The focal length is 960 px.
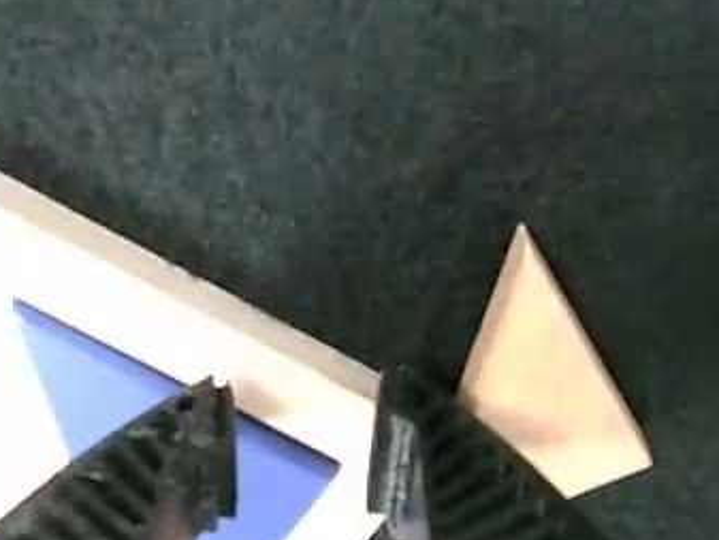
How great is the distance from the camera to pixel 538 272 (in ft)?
0.368

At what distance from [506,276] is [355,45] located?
32 mm

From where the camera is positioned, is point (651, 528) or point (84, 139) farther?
point (651, 528)

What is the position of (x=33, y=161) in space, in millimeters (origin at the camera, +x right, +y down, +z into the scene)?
(-37, -12, 108)

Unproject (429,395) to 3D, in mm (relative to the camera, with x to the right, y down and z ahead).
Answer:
(9, 15, 118)

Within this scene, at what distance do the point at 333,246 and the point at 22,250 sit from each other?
0.123ft

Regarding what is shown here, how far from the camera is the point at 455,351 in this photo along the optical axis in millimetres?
119

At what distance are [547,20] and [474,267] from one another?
0.029 metres

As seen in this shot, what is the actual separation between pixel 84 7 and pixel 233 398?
0.050 metres

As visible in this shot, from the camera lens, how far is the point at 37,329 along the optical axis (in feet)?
0.409

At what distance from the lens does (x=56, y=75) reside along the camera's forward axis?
10.4cm

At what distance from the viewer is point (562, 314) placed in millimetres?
115

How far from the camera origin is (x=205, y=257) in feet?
0.372

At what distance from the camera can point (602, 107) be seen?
0.343ft

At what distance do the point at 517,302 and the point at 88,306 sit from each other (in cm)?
5.3

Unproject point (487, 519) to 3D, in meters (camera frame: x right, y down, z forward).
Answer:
(0.013, 0.026, 0.101)

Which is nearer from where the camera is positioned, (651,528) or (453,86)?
(453,86)

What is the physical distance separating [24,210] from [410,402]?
52mm

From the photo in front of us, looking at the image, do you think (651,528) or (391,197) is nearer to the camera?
(391,197)

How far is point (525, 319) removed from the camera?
0.116 meters

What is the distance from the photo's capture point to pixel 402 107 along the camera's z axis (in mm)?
105
